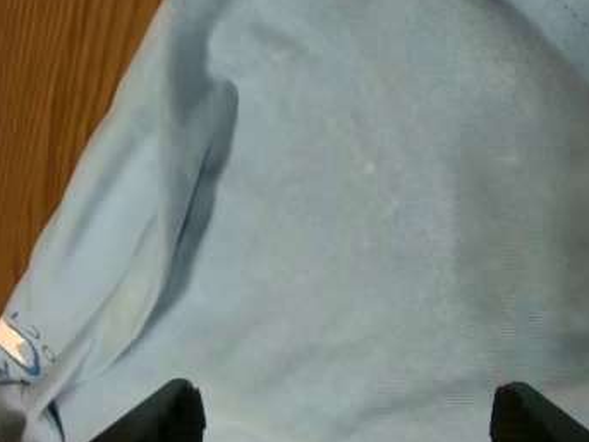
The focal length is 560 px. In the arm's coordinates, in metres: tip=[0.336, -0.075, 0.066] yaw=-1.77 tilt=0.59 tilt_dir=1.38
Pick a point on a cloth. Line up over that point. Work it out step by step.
Cloth: at (493, 153)
Spot straight below the gripper: (501, 237)
Offset right in the image: about -0.005 m
Offset up in the image: about 0.024 m
Image right, in the arm's axes = (cos(yaw), sin(yaw)) = (cos(-1.77), sin(-1.77)) = (-0.198, -0.980)
Image up, in the arm's axes = (-sin(yaw), cos(yaw)) = (0.980, -0.198)
Move = offset right * image right + offset up * image up = -0.005 * (-0.198, -0.980) + 0.024 * (0.980, -0.198) = (0.025, 0.000) m
Target = tip + move = (0.336, -0.075) + (0.025, 0.000) = (0.361, -0.075) m
Length of the move = sqrt(0.025^2 + 0.000^2) = 0.025 m
Lined up to begin with (within 0.02 m)? 0.025 >= 0.02, so no
